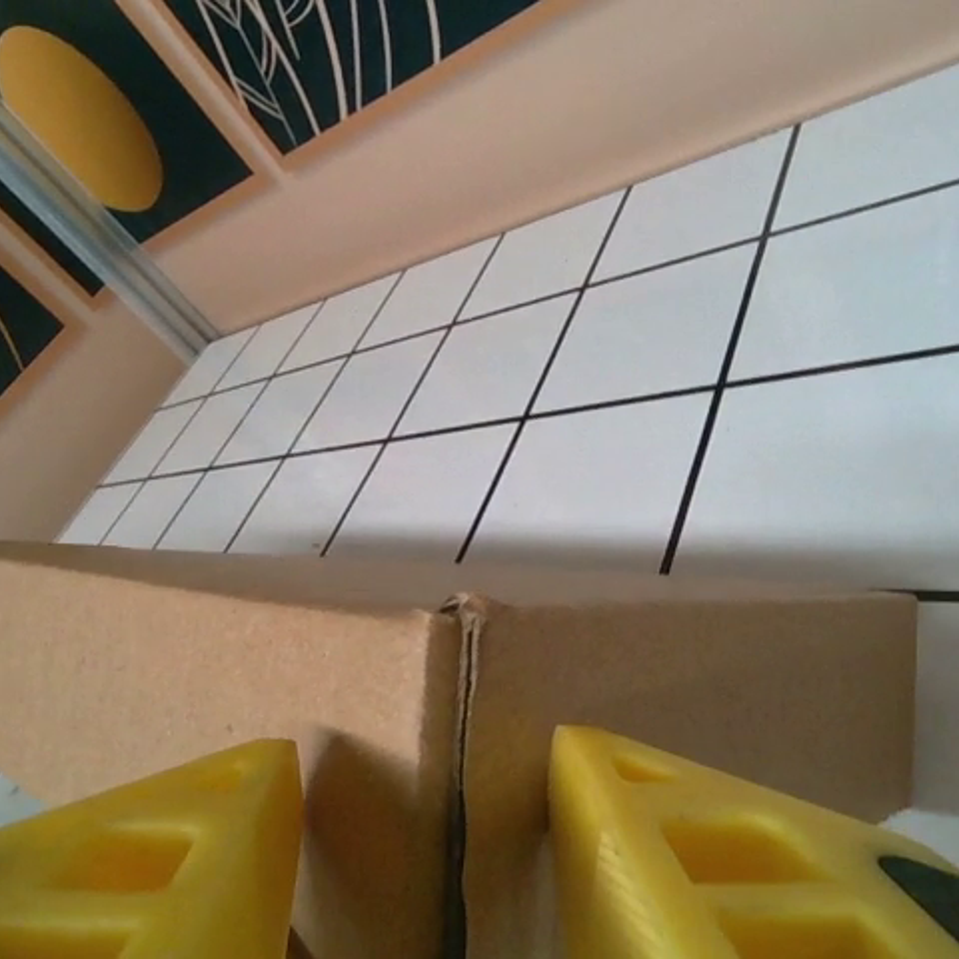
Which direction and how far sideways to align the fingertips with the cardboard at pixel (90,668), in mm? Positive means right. -62
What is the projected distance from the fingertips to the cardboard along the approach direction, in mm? 49
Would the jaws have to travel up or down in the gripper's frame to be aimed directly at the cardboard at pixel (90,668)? down
